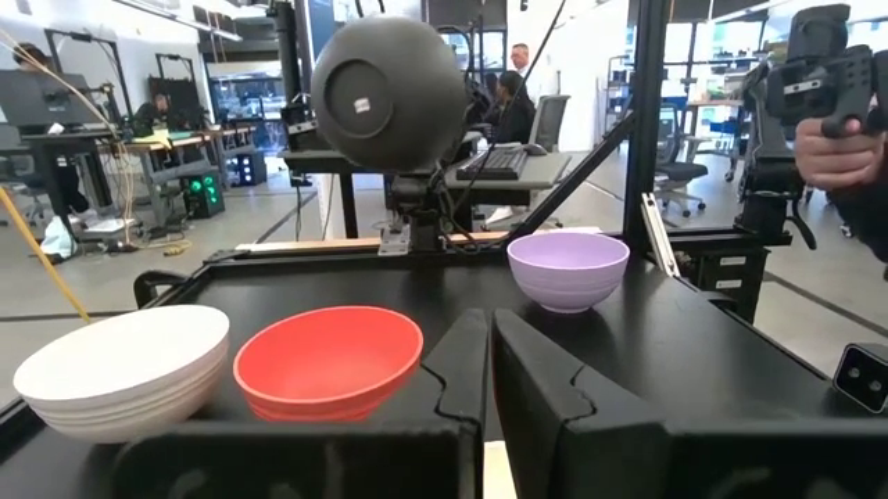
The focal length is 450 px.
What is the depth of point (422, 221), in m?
0.777
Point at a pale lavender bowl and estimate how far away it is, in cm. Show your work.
Position in the image: (550, 272)
Edges: (512, 272), (623, 272)
Apparent span = 623 - 512 = 111 px
Real span ≈ 13.1 cm
Distance from the camera = focal length * real span / apparent span = 450 * 13.1 / 111 = 53.1 cm
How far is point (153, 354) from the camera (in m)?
0.432
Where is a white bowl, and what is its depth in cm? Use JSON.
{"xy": [136, 352], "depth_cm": 42.8}
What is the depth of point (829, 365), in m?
1.858
